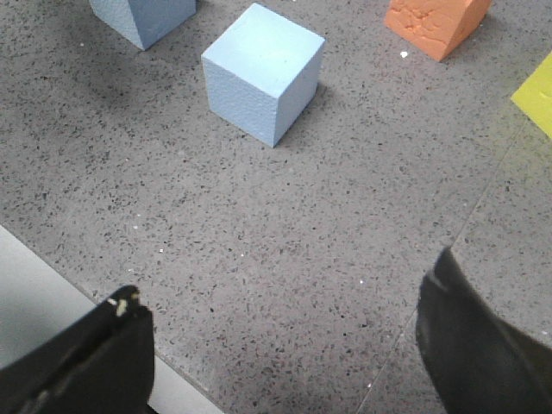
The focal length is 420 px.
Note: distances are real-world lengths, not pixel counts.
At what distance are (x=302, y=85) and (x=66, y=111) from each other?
176mm

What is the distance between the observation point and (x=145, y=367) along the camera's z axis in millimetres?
111

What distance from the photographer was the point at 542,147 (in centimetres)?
32.5

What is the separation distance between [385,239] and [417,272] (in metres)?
0.029

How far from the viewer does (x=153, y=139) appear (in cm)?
31.2

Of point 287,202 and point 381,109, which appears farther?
point 381,109

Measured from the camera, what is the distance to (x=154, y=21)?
334 mm

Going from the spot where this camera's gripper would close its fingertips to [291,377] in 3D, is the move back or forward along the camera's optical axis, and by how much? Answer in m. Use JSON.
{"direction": "forward", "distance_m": 0.132}

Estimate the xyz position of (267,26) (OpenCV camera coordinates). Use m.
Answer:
(-0.004, -0.113, 0.282)

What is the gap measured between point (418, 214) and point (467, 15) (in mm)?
156

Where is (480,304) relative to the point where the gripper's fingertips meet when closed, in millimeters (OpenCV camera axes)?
(44, -8, -20)

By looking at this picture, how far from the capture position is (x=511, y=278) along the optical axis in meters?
0.281

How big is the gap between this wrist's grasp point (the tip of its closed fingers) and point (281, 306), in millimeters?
153

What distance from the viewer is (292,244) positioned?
283 mm

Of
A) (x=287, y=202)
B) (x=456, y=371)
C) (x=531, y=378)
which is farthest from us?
(x=287, y=202)

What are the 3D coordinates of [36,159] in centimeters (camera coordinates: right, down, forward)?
(-16.6, -2.7, 30.0)

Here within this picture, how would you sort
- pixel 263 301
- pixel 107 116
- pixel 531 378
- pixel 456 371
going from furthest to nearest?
pixel 107 116 → pixel 263 301 → pixel 456 371 → pixel 531 378

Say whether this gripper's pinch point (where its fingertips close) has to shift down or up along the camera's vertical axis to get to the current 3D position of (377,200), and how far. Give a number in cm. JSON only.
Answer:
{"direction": "up", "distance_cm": 3.0}

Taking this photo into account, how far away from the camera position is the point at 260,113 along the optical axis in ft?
0.928

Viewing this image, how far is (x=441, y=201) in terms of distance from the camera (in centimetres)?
30.2

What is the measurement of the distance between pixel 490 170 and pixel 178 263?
0.232m

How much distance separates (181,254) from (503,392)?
0.225 meters

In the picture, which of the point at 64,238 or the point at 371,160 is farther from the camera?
the point at 371,160

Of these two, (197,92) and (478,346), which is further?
(197,92)

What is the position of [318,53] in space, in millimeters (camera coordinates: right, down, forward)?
(30, -95, 282)

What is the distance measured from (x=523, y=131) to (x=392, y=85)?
106 mm

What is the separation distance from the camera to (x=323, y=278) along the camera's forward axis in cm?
27.4
